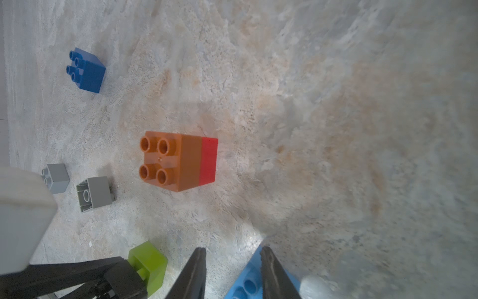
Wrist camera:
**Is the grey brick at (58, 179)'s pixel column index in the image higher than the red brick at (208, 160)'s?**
no

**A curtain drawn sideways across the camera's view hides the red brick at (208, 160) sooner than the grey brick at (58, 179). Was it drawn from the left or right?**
right

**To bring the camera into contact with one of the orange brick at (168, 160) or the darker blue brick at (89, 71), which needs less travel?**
the orange brick

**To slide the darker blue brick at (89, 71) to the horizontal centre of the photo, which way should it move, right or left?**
right

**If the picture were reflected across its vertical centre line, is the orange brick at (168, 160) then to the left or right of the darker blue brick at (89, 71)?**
left

